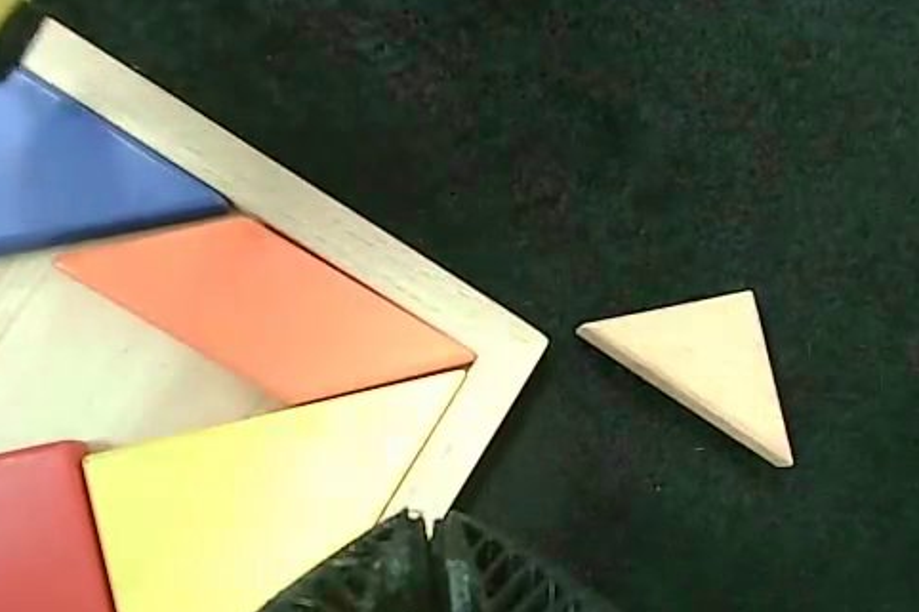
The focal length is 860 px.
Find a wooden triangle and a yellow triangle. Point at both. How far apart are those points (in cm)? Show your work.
Wooden triangle: at (700, 370), depth ≈ 16.8 cm
Yellow triangle: at (262, 513), depth ≈ 15.6 cm
Difference across the image ≈ 8.6 cm
Depth difference = 16.8 − 15.6 = 1.2 cm
Total distance = √(difference across the image² + depth difference²) = √(8.6² + 1.2²) = 8.7 cm
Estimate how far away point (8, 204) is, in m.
0.155
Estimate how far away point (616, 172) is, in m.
0.174
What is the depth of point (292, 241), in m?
0.161
